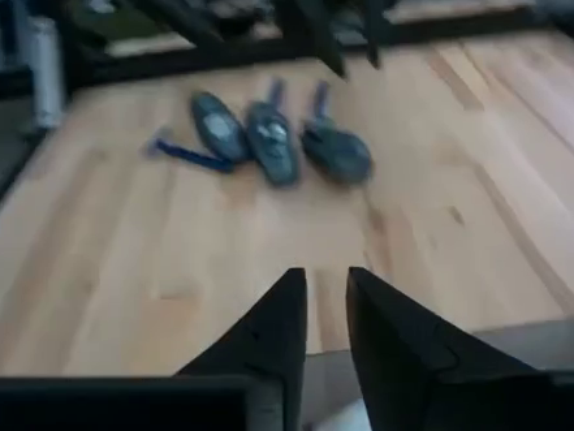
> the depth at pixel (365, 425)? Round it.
approx. 18 centimeters
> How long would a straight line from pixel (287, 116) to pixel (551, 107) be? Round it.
approx. 30 centimeters
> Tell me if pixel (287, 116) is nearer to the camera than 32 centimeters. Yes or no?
no
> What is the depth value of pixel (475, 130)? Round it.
approx. 45 centimeters
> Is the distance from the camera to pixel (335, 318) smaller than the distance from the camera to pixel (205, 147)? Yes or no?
yes
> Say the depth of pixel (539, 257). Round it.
approx. 32 centimeters
